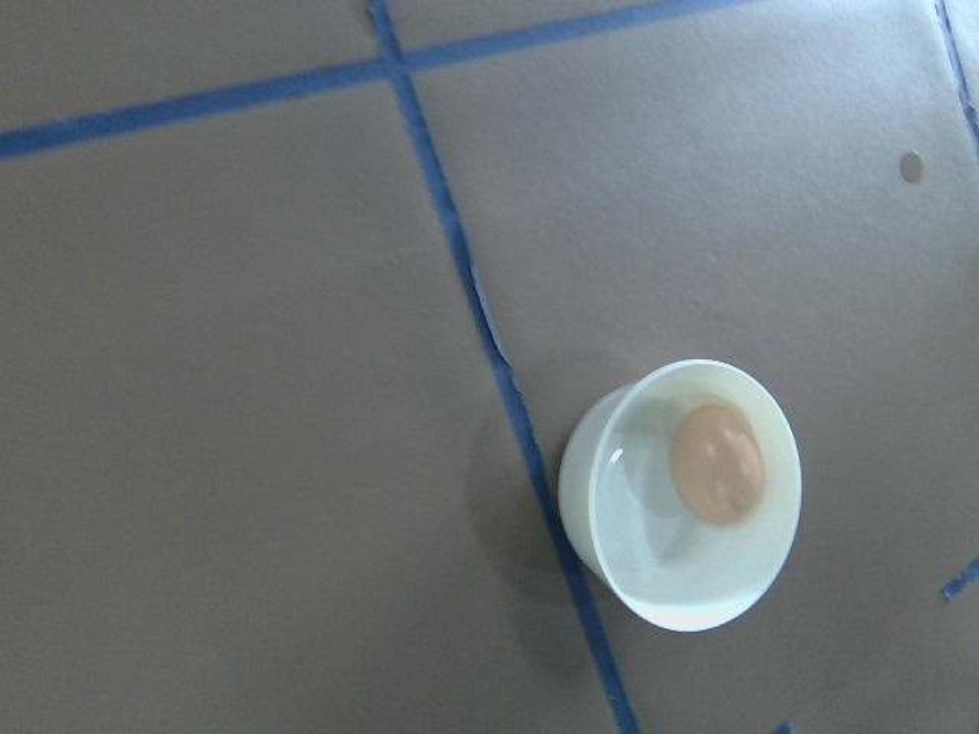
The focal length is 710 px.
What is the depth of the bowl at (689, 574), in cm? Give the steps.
Real size ≈ 11.6 cm
Edges: (599, 400), (777, 577)
Size in the image = √((777 - 599)² + (577 - 400)²) = 251 px
Depth = focal length × real size / size in the image = 710 × 11.6 / 251 = 32.8 cm
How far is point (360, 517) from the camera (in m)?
0.297
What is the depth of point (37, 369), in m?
0.258
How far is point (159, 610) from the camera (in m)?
0.269
